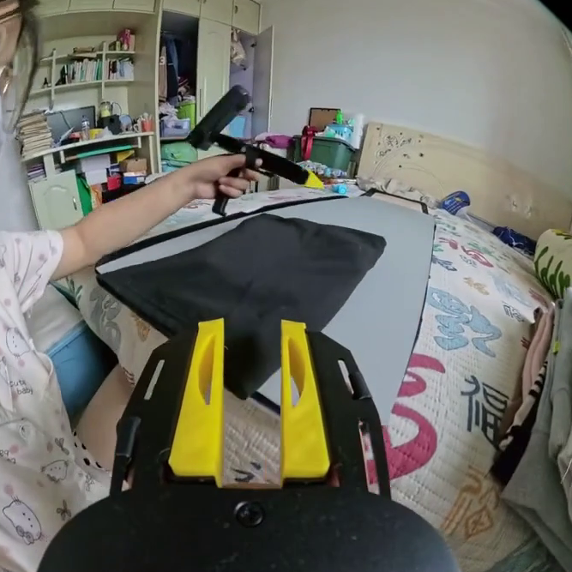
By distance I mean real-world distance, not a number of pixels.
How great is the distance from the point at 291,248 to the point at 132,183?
7.644 feet

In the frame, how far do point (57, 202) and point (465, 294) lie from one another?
2.470 m

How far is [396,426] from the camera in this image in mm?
178

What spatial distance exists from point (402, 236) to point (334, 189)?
902 mm

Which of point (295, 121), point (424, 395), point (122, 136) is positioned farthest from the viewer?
point (295, 121)

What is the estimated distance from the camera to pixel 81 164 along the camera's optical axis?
1.563 meters

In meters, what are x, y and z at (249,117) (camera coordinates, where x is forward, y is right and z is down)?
(2.646, -0.382, -2.102)

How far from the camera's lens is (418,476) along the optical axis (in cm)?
14.3

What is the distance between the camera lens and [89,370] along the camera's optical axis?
0.487 metres

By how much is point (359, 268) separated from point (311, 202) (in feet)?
2.039

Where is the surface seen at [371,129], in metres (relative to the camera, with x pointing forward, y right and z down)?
(1.983, 0.819, -1.460)

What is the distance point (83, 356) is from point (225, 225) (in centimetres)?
49.8

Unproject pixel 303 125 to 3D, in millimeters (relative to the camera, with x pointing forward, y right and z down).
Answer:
(2329, 225, -1709)

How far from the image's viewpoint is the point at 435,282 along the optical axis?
43.4cm

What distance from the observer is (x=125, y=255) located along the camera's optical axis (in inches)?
13.99

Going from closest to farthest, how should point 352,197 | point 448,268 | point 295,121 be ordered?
point 448,268, point 352,197, point 295,121

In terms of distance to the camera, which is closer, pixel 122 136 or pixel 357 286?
pixel 357 286

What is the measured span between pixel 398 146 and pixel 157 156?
2175 mm

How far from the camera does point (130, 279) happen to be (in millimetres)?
263

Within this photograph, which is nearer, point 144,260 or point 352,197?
point 144,260

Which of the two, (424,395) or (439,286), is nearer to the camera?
(424,395)

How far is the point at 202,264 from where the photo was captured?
0.968ft

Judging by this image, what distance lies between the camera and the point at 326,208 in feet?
2.726
